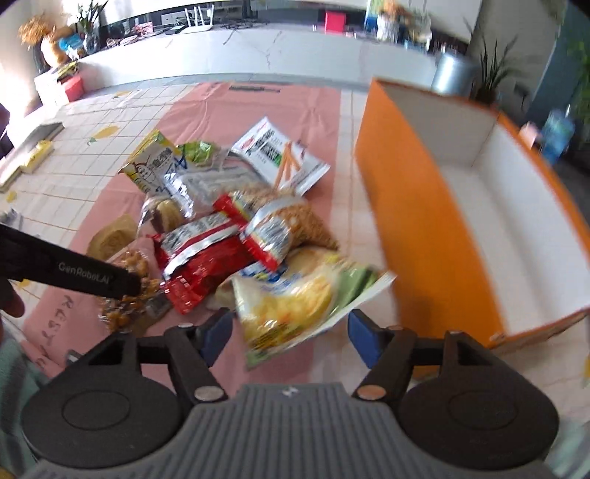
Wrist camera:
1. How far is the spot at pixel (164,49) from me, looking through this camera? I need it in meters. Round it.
approximately 1.26 meters
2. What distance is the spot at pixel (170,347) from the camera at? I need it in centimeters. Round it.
approximately 8 centimeters
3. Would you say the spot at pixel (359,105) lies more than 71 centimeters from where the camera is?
nope
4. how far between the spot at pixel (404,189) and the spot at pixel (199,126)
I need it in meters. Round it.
approximately 0.31 meters
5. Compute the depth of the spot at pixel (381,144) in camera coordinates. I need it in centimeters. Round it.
approximately 26 centimeters
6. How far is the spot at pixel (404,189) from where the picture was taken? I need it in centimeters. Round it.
approximately 22 centimeters
